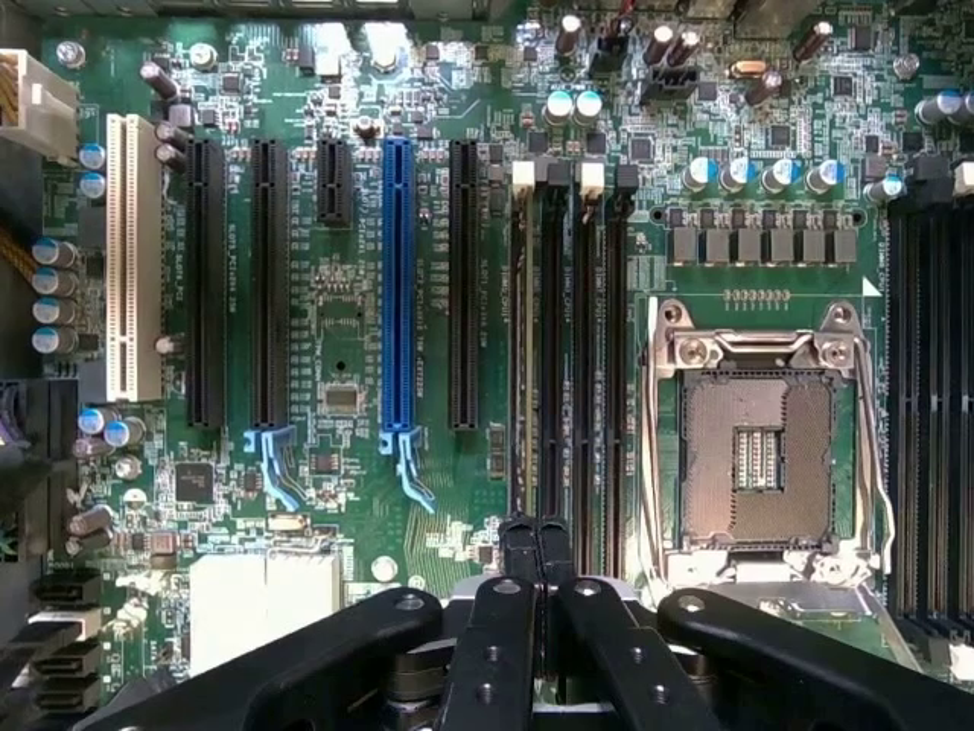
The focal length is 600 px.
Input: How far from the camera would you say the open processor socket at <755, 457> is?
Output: Around 194 mm
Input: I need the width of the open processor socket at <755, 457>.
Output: Around 77 mm
